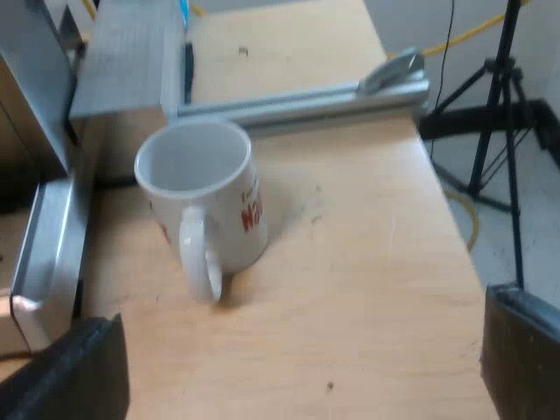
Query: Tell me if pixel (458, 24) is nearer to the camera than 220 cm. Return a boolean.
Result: True
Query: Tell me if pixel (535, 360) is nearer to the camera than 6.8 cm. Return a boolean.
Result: False
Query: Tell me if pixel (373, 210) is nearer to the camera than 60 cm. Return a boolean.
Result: True
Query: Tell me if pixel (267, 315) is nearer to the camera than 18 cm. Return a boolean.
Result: False
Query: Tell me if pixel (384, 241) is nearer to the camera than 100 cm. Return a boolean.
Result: True
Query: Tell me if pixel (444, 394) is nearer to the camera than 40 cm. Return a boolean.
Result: True
